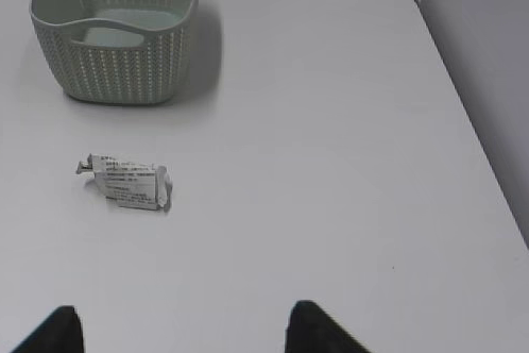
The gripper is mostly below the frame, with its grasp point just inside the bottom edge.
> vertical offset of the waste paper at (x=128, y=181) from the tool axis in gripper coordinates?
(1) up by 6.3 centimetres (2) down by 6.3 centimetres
2
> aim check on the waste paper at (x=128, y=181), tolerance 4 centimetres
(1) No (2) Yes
1
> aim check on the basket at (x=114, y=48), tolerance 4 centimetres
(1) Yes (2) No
2
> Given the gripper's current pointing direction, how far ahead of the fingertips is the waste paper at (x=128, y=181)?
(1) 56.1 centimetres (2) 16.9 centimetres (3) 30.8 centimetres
3
